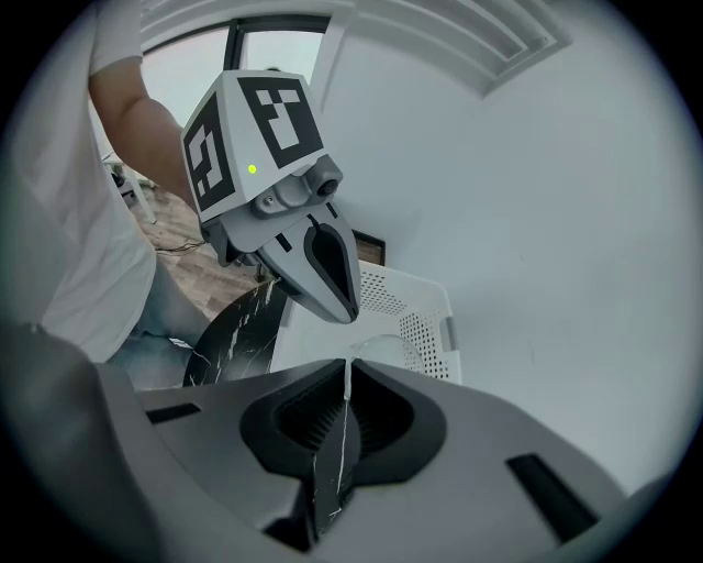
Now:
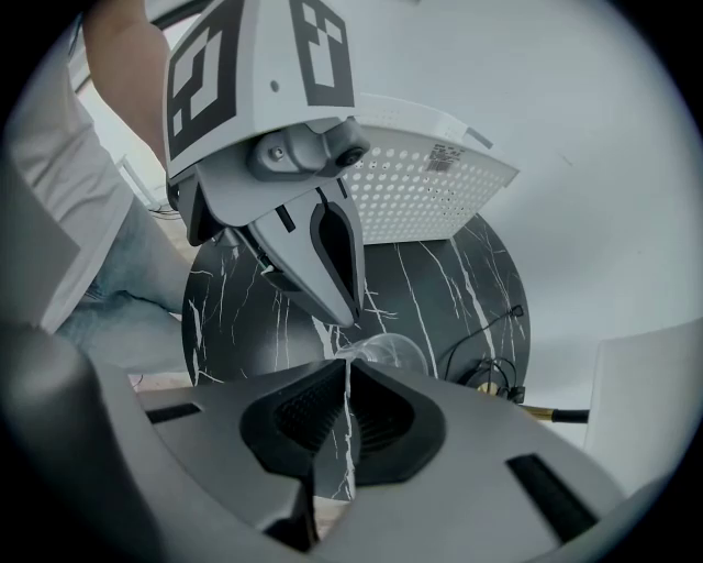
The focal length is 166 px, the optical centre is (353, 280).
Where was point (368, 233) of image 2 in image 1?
hidden
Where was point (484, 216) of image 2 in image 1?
hidden
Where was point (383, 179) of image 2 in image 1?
hidden
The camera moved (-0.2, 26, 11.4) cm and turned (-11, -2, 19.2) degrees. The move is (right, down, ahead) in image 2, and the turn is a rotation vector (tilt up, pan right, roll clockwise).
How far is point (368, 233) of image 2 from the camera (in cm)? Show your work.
Same point in image 1: hidden, so can't triangulate
Estimated depth ≈ 28.5 cm
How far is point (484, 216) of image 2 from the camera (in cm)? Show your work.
Same point in image 1: hidden, so can't triangulate
Estimated depth ≈ 42.5 cm
